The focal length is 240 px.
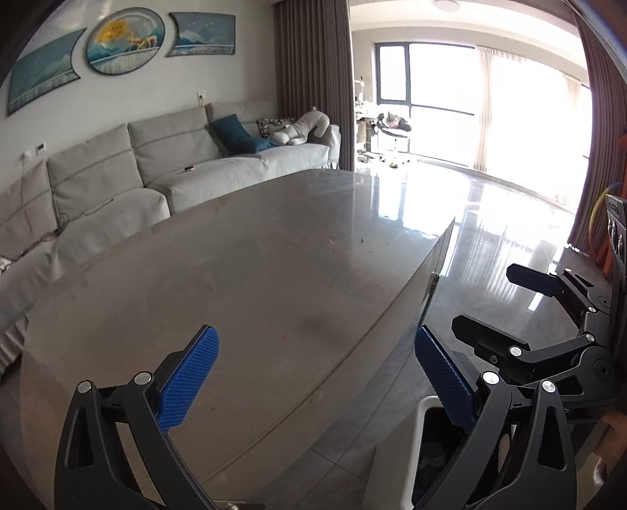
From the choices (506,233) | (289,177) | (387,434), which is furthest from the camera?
(506,233)

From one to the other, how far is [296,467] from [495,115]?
4154 millimetres

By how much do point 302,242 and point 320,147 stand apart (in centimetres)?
171.7

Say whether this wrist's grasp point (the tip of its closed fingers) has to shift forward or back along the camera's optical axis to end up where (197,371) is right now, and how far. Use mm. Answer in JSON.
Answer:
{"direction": "back", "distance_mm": 46}

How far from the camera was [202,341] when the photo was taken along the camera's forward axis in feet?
0.298

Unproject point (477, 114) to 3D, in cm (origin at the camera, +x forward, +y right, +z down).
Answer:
(243.3, 241.2, -217.8)

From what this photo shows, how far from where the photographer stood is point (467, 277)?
0.986 m

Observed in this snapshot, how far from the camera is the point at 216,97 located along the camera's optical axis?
1775 millimetres

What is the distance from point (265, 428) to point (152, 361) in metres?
0.167

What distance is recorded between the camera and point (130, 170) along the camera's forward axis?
1.221m

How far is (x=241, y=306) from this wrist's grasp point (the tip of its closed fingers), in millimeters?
212

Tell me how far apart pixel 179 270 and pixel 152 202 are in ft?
2.972

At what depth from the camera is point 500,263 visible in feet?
3.517

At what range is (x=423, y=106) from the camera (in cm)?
297.4

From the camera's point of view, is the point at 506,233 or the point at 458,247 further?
the point at 506,233

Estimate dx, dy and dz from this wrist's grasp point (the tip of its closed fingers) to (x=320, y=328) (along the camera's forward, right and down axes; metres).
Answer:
(0.152, 0.009, 0.043)

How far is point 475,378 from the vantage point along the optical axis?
2.56 inches

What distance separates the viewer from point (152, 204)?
1.004 meters

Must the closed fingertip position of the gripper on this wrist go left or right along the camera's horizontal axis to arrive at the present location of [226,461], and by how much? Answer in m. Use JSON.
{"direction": "left", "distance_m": 0.076}

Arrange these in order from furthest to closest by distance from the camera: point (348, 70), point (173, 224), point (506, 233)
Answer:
point (348, 70) > point (506, 233) > point (173, 224)

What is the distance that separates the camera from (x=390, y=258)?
40.2cm

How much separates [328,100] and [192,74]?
136.6cm

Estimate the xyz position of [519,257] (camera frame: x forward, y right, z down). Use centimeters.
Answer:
(112.2, 131.5, -3.4)

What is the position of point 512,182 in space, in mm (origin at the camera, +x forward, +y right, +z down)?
(2570, 3013, -1213)

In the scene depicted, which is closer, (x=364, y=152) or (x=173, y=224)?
(x=173, y=224)

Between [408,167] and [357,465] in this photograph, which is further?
[408,167]

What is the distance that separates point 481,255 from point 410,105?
3.245 m
